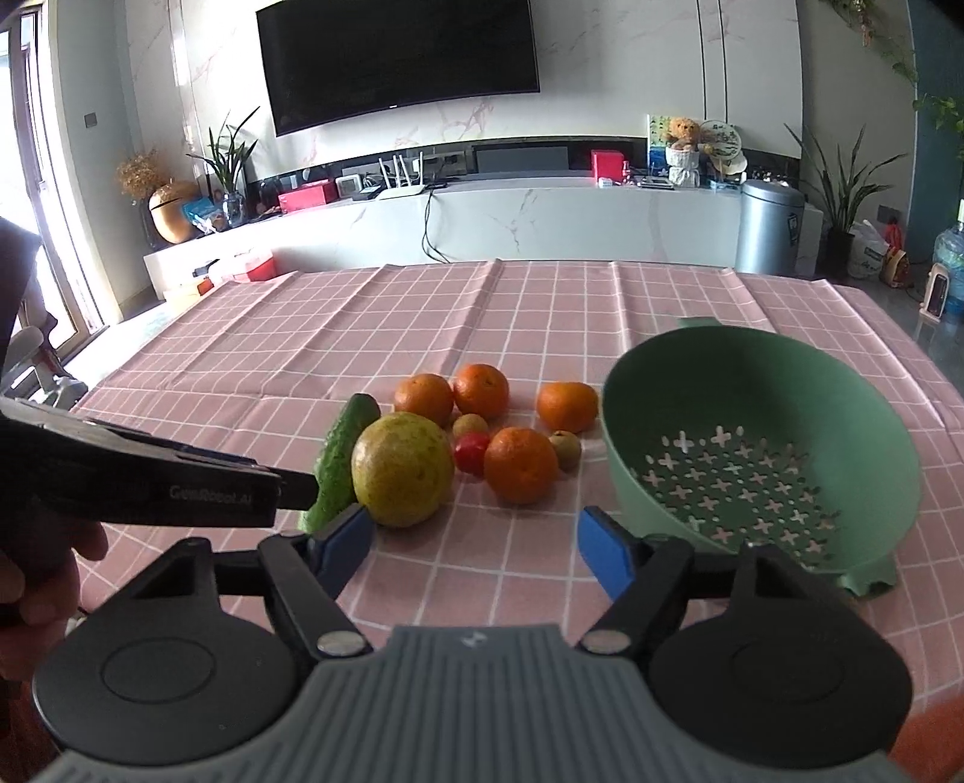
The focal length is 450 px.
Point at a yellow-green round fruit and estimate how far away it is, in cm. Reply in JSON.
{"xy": [403, 468], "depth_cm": 24.3}
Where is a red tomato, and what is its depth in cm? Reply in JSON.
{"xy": [470, 447], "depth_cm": 29.7}
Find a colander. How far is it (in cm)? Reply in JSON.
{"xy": [738, 433], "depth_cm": 29.2}
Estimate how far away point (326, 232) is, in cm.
180.8
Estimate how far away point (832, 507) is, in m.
0.222
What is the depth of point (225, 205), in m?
1.845
